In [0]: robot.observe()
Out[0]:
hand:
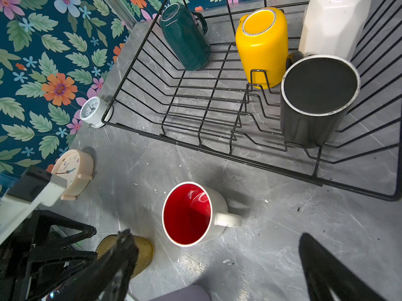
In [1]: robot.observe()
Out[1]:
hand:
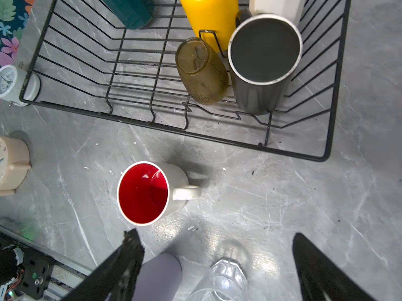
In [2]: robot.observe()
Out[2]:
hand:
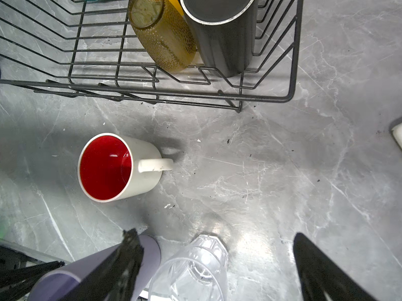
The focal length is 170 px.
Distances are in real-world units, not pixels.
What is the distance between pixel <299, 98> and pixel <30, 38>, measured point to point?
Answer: 595 mm
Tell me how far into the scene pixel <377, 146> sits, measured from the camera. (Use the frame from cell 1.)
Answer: 229 mm
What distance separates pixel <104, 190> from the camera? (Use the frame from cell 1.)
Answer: 372 mm
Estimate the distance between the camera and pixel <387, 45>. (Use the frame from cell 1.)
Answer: 237 mm
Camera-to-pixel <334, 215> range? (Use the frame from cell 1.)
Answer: 238 mm
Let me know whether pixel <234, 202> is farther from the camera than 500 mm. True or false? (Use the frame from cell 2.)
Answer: false
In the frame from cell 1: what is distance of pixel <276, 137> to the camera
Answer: 276 mm
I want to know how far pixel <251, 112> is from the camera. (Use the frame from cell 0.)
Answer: 340 mm
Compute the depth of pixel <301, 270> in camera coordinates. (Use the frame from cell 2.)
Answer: 79 mm
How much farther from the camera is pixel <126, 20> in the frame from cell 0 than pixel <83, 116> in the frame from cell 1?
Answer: 321 mm
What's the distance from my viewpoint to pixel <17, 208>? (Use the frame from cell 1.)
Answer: 441 mm
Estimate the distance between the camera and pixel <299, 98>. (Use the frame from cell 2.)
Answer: 240 mm
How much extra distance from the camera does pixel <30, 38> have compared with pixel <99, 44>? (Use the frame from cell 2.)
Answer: 63 mm
